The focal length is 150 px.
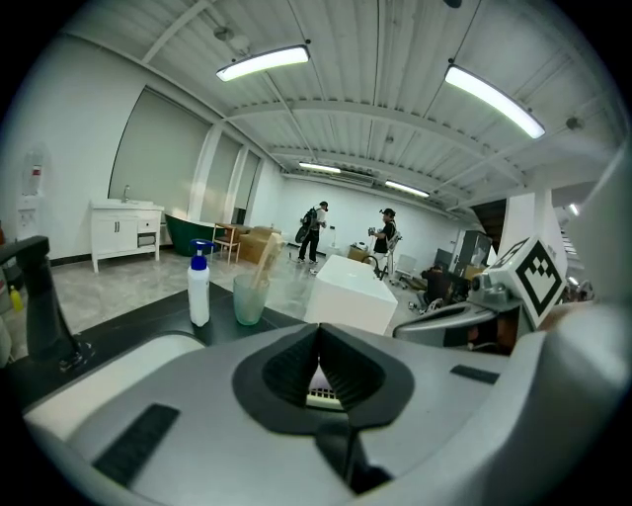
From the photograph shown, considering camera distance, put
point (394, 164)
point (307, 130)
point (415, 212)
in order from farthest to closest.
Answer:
point (415, 212) > point (394, 164) > point (307, 130)

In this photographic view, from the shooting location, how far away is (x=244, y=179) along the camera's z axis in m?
3.437

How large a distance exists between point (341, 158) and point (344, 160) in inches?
3.45

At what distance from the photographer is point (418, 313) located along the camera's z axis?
7.073 feet

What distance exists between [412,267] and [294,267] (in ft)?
9.265

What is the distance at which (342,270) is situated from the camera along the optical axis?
5.403 ft

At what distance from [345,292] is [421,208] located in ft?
14.488

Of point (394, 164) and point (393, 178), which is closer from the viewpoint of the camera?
point (394, 164)

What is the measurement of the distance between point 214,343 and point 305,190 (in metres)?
4.840

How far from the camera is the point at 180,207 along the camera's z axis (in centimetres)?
209.7

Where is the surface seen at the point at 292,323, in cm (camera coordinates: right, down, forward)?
(-5.5, 17.6, 34.0)

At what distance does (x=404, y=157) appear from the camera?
2.501 meters

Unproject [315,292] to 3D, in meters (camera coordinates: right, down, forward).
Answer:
(-0.001, 0.346, 1.239)

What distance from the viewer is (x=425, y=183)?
279.8 centimetres

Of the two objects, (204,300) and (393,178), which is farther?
(393,178)

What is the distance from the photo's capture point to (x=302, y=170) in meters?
4.400

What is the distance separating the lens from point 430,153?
6.645 ft
